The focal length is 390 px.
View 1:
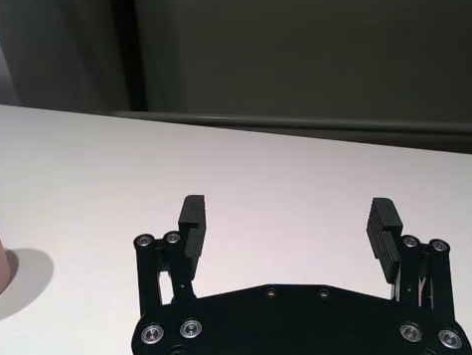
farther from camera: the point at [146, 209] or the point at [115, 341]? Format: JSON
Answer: {"answer": "point at [146, 209]"}
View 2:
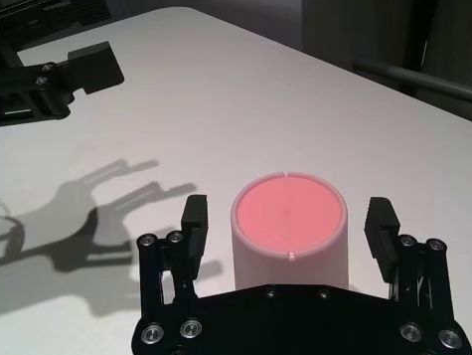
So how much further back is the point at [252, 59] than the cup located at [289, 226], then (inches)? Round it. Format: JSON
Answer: {"answer_in": 12}
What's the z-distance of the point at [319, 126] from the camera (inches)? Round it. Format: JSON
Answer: {"answer_in": 14}
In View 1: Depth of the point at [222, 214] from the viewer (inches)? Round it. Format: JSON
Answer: {"answer_in": 14}
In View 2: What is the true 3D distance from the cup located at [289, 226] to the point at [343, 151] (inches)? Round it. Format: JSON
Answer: {"answer_in": 7}
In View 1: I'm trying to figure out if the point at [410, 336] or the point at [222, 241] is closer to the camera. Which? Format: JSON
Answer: {"answer": "point at [410, 336]"}
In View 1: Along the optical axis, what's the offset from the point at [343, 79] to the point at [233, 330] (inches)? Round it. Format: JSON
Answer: {"answer_in": -31}
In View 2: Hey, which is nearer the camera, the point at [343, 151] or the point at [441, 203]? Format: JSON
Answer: {"answer": "point at [441, 203]"}
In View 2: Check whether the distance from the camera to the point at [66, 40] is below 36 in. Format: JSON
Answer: {"answer": true}
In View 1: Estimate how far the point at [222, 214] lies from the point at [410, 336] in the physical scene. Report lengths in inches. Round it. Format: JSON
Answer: {"answer_in": 10}
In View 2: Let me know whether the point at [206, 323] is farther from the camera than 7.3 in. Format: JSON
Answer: {"answer": false}
